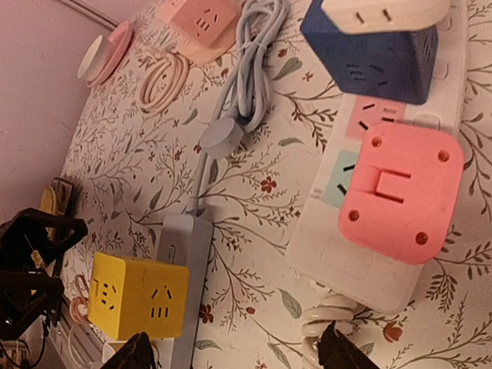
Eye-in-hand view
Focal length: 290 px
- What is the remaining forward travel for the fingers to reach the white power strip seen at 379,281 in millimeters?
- 36 mm
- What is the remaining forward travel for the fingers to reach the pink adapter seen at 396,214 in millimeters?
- 41 mm
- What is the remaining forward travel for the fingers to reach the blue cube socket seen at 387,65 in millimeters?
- 70 mm
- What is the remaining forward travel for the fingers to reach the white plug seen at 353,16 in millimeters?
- 54 mm
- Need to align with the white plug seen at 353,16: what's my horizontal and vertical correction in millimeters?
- Right: 48 mm, up: 115 mm
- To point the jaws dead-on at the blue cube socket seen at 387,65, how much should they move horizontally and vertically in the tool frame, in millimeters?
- Right: 74 mm, up: 97 mm
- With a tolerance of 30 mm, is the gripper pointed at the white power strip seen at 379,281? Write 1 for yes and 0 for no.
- 0
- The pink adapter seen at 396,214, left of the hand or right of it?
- Right
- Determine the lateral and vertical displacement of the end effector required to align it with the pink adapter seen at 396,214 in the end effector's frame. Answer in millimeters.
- Right: 74 mm, up: 31 mm
